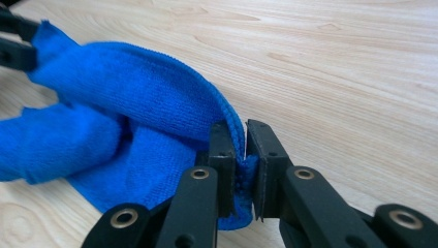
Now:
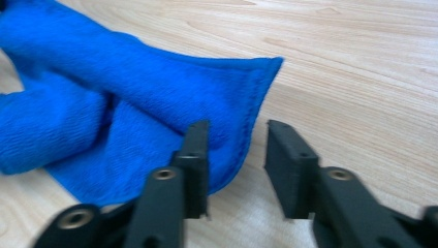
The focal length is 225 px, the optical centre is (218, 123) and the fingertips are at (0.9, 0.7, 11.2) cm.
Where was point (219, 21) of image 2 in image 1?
[225, 36]
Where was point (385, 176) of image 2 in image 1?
[383, 186]
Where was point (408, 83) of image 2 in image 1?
[404, 97]
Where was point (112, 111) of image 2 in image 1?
[129, 128]
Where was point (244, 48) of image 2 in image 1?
[249, 62]
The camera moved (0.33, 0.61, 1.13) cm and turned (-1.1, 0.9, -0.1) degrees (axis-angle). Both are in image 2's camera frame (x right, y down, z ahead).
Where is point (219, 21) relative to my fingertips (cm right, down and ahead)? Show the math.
In image 1: (225, 36)
Lens distortion: small
With the camera's turn undone = (225, 36) rotated by (1.1, -0.9, 0.1) degrees = (222, 31)
Parallax in y = 31 - 21 = 10 px
Pixels from centre = 31 - 123 = -92 px
Depth = (focal length * move down - pixels from centre * move ahead) / parallax = (225 * 0.61 - (-92) * 1.13) / 10 = (137.25 - (-103.96)) / 10 = 241.21 / 10 = 24.1 cm
Right of the camera = (x - centre x) * depth / focal length = (219 - 218) * 24.1 / 225 = 0.1 cm
Down from the camera = (y - centre y) * depth / focal length = (21 - 123) * 24.1 / 225 = -10.9 cm
From the fingertips = (right, down, depth) - fingertips = (0.1, -10.9, 24.1) - (0.9, 0.7, 11.2) = (-0.8, -11.6, 12.9) cm
Between the fingers? no
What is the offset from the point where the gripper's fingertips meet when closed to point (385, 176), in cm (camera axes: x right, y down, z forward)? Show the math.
In image 1: (383, 186)
Lens distortion: small
With the camera's turn undone = (383, 186) rotated by (1.1, -0.9, 0.1) degrees = (377, 181)
Parallax in x = 377 - 385 = -8 px, too small to triangulate
Depth by eye ≈ 12.1 cm
Right of the camera = (x - centre x) * depth / focal length = (385 - 218) * 12.1 / 225 = 9.0 cm
Down from the camera = (y - centre y) * depth / focal length = (176 - 123) * 12.1 / 225 = 2.9 cm
From the fingertips = (right, down, depth) - fingertips = (9.0, 2.9, 12.1) - (0.9, 0.7, 11.2) = (8.1, 2.2, 0.9) cm
Between the fingers? no
